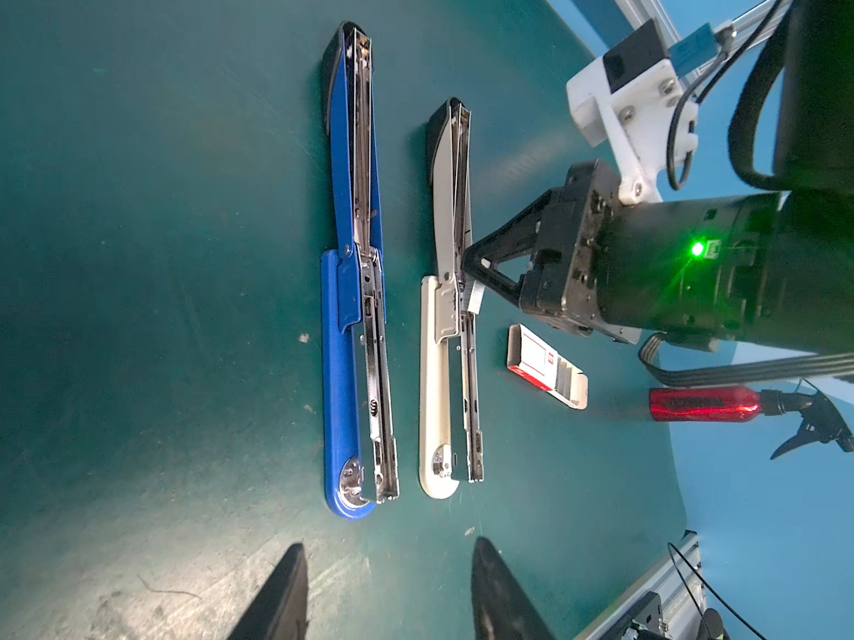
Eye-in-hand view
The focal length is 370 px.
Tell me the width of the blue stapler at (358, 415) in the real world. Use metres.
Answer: 0.04 metres
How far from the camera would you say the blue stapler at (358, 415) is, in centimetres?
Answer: 21 centimetres
